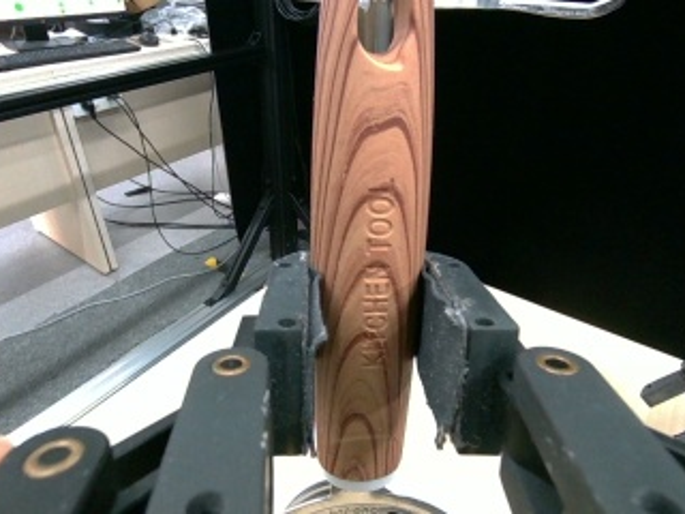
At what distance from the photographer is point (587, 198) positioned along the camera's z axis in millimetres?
841

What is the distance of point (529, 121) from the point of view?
0.837 m

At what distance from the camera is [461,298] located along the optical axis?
86 mm

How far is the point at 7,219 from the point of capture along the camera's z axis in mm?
1176

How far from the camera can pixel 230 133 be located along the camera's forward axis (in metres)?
1.329

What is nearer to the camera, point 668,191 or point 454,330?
point 454,330

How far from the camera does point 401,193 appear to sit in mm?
89

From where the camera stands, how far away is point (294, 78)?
127.2 cm

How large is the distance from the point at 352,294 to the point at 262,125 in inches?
52.84

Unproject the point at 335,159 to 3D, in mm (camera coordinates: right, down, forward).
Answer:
(-1, -18, 87)

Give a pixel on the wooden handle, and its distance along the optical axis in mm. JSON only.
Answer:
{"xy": [371, 245], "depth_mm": 91}

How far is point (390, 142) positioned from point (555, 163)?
0.860 meters

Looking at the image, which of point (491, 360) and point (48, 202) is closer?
point (491, 360)

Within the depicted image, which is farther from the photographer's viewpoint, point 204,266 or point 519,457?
point 204,266

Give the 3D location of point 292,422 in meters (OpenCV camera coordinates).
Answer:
(-0.009, 0.028, 0.079)

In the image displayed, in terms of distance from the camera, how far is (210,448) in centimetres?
5.4

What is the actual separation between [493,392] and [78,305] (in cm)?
149.0

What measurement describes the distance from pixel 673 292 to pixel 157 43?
1.420 m
